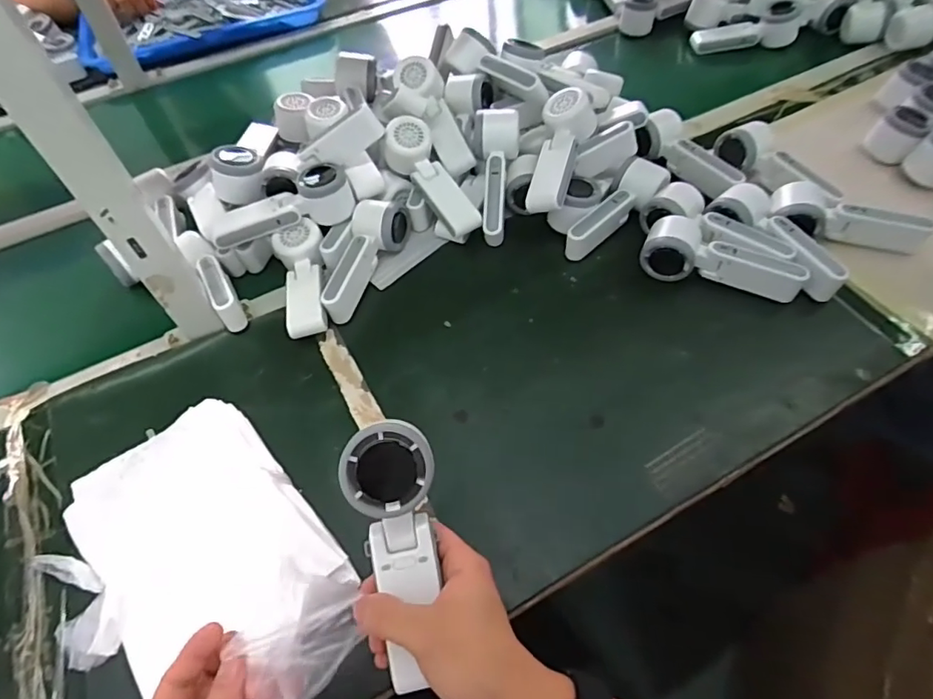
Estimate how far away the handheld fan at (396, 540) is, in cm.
33.9
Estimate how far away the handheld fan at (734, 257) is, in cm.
60.9
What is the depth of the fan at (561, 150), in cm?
63.4
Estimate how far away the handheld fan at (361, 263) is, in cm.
62.7
